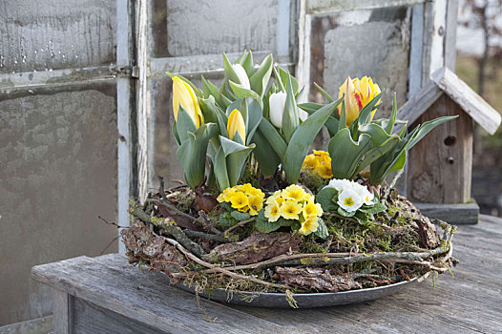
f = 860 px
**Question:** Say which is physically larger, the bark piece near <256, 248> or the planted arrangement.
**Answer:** the planted arrangement

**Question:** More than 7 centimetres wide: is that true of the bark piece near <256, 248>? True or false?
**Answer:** false

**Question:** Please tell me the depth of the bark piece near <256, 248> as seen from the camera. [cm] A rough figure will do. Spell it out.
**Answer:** one hundred ten centimetres

